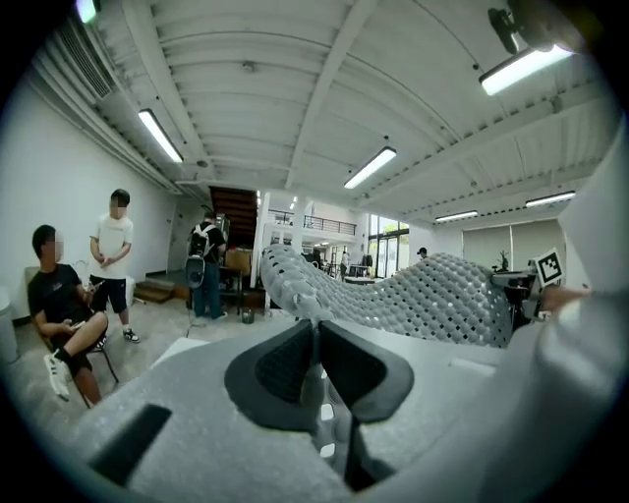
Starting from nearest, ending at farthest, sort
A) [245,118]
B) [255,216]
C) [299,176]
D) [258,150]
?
[245,118] < [258,150] < [299,176] < [255,216]

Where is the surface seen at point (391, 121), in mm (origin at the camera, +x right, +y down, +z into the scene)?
(964, -1517, 1320)

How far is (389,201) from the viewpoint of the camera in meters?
3.590

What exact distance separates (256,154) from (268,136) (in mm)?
558

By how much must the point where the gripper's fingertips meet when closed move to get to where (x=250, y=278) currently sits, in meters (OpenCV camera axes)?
(-1.438, 0.666, 3.206)

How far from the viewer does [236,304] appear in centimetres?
291.8

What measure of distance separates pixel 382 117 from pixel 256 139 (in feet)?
5.797

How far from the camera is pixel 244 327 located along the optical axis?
2.060m

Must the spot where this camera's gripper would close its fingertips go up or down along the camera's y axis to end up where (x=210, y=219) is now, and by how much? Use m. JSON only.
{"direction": "up", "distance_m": 0.542}

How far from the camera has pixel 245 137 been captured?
71.48 inches

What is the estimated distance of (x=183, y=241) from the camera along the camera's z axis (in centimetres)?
370.8

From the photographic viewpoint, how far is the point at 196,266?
1.931 m

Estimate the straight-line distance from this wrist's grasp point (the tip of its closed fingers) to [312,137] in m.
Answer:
2.358

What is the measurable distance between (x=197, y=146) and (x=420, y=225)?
19.750 ft

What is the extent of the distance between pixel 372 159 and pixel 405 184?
104.9 cm

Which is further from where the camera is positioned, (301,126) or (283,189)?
(283,189)

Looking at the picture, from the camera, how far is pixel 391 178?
2.525 meters

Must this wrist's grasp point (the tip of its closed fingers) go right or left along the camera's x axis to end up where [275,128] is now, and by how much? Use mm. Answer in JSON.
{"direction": "left", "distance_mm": 487}

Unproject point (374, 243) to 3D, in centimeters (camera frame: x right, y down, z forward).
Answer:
(241.3, -18.6, 533.8)

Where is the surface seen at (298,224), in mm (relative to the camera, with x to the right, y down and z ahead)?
(-285, -533, 3307)

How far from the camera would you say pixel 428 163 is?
1.746 metres

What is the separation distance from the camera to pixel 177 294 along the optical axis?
2526 mm

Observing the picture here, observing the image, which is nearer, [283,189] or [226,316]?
[226,316]

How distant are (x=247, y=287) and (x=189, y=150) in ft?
9.855

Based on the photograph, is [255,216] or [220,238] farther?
[255,216]

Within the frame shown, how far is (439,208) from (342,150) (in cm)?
320.2

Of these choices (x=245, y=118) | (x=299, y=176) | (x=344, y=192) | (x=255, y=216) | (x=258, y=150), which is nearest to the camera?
(x=245, y=118)
